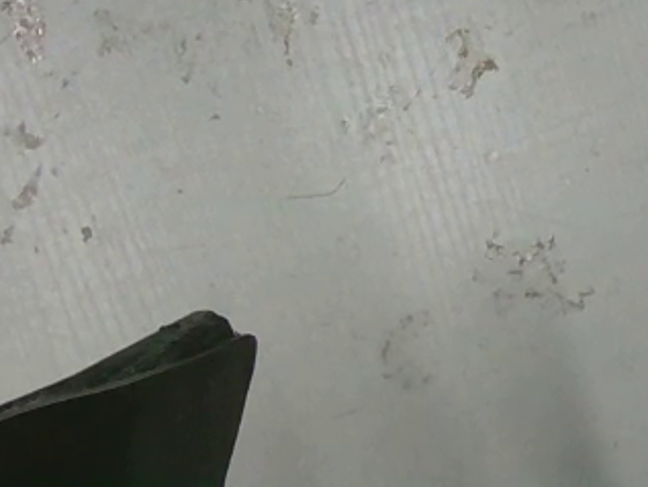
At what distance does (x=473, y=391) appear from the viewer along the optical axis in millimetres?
279

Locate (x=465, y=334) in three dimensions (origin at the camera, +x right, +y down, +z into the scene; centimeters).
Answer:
(4.5, 2.9, 27.9)

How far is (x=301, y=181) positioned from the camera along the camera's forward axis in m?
0.282

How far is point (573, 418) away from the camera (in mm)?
277

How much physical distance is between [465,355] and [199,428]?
15.8cm

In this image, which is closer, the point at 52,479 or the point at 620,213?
the point at 52,479

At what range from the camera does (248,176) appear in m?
0.282

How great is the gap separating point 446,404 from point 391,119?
0.299 ft

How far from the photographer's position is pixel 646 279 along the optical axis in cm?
27.5

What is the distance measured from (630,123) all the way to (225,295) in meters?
0.139

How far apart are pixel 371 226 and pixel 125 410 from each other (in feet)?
0.580

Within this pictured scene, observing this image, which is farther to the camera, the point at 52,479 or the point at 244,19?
the point at 244,19

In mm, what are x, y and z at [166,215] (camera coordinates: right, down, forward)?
(-46, -8, 284)

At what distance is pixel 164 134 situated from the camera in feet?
0.932

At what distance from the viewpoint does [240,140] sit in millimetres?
283

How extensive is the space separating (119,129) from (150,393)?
0.597 ft

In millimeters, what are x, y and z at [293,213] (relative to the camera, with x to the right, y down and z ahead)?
(-8, -9, 282)

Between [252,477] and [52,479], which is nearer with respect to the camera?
[52,479]

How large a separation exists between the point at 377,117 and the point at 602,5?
0.268 feet

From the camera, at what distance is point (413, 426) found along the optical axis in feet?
0.918

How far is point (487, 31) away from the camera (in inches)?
10.94
